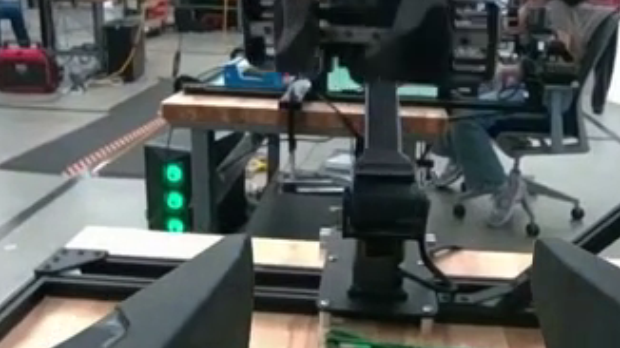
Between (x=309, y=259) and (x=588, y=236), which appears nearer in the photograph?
(x=588, y=236)

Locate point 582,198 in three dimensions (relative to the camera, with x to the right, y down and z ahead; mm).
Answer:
(1467, 133, 3206)

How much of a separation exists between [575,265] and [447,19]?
1.182 ft

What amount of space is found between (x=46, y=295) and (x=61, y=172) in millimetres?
3036

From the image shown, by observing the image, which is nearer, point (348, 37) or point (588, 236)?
point (348, 37)

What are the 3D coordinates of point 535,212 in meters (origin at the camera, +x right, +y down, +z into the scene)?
(1.140, 0.192, 3.040)

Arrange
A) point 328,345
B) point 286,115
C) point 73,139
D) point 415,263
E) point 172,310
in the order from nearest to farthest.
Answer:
point 172,310 → point 328,345 → point 415,263 → point 286,115 → point 73,139

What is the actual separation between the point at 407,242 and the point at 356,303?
0.096 m

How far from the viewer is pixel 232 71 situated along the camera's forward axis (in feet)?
6.418

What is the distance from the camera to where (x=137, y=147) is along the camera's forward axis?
157.22 inches

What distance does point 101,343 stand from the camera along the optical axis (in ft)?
0.225

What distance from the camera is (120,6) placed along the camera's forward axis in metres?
5.495

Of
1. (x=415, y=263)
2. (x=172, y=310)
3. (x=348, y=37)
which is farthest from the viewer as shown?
(x=415, y=263)

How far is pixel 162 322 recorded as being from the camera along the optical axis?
0.239 feet

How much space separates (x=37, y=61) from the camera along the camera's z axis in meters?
5.122

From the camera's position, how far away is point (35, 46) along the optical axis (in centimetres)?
522.6

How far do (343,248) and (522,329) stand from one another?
236 millimetres

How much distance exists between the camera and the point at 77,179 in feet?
11.304

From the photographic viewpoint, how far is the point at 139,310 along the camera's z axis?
76mm

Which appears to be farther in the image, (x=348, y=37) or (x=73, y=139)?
(x=73, y=139)

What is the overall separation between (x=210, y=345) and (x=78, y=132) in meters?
4.496

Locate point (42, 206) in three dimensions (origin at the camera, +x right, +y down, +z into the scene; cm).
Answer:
(-129.6, 15.6, 309.8)
